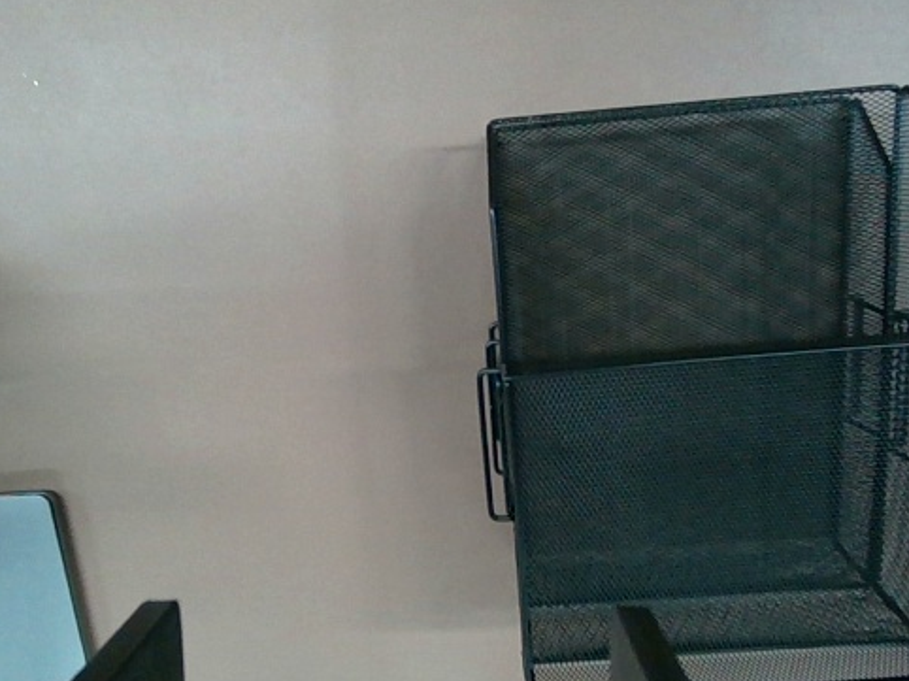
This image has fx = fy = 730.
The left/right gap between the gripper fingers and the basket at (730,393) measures 21.7 cm right.
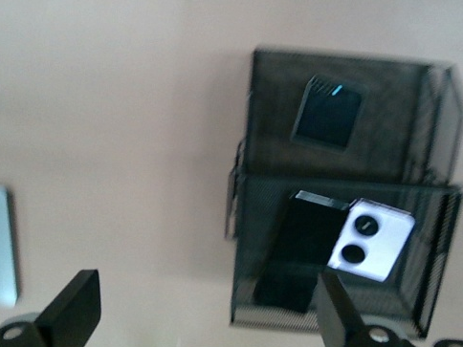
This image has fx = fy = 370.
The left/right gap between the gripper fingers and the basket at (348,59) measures 17.1 cm right.
